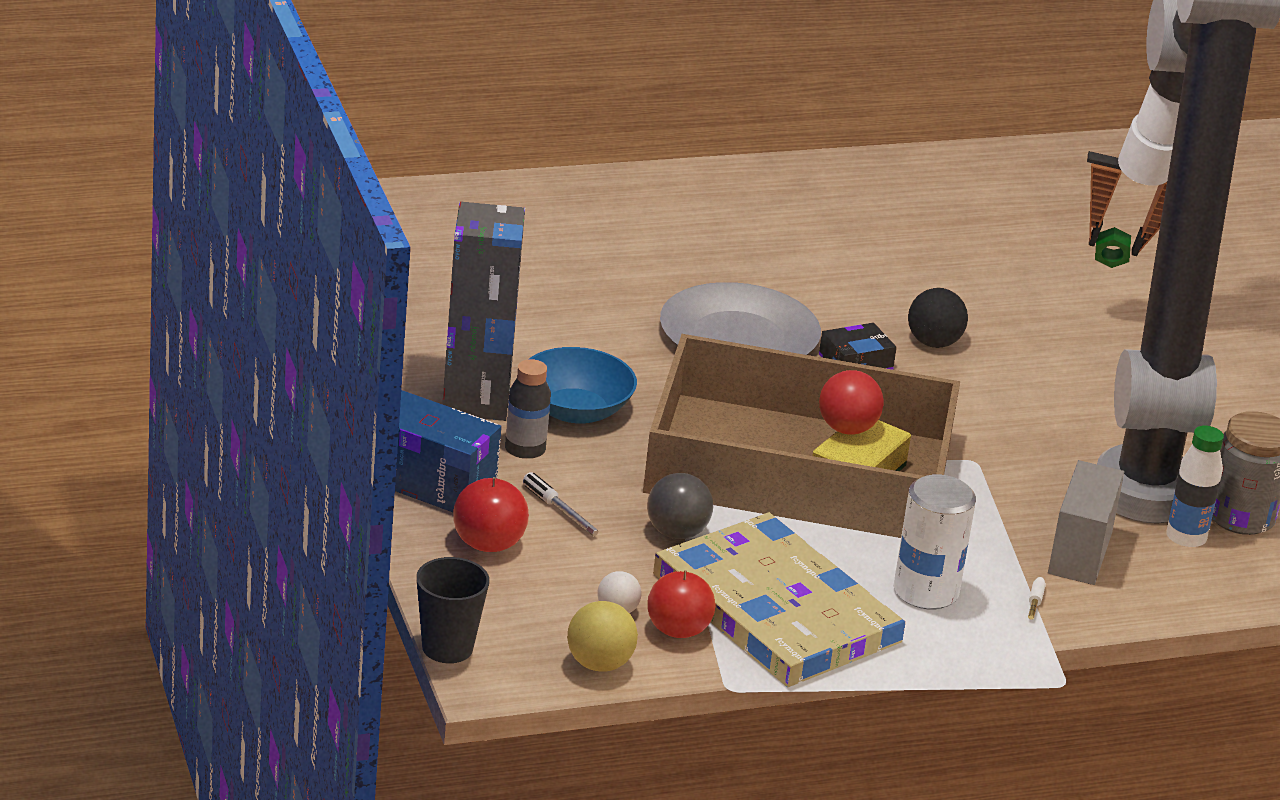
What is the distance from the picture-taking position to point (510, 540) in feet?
10.80

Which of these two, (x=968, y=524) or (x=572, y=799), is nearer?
(x=968, y=524)

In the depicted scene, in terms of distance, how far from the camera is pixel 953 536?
3.26 metres

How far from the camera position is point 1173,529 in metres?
3.44

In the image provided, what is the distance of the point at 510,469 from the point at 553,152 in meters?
1.98

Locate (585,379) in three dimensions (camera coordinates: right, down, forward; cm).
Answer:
(-5.8, -2.2, 358.5)

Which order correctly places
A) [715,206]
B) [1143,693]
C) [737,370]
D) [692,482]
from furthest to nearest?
[1143,693] > [715,206] > [737,370] > [692,482]

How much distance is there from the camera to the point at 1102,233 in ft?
12.25

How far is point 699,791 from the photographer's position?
13.242 feet

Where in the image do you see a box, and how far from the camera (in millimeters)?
(483, 309), 3450 millimeters

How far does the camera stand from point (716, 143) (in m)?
5.45

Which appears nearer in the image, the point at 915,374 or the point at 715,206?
the point at 915,374

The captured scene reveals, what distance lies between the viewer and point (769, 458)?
3.38 m

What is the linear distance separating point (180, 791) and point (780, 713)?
75.9 cm

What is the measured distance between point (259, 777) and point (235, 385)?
1.377 ft

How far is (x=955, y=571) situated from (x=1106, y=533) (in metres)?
0.18

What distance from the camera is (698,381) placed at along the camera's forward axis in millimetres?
3580

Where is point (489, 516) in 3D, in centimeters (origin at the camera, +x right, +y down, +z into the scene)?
(-14.7, 11.4, 327.6)
